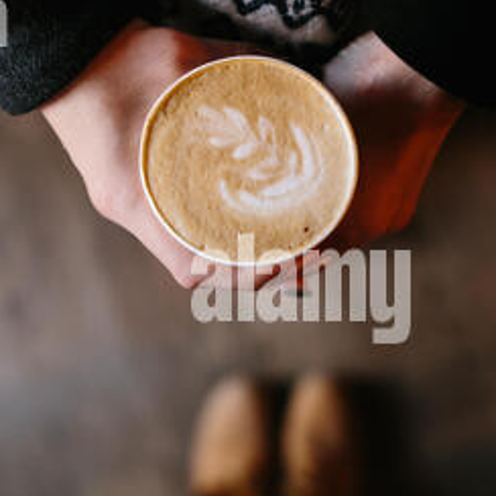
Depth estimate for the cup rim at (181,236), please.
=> Roughly 0.429 m.
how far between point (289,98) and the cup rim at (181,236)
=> Roughly 0.080 m.
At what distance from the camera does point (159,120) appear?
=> Roughly 0.424 m.
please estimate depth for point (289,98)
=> Roughly 0.425 m.
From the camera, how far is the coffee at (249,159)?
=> Roughly 0.427 m.
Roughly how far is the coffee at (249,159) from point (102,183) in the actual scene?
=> Roughly 0.077 m.
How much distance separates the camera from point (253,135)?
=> Roughly 0.426 m.
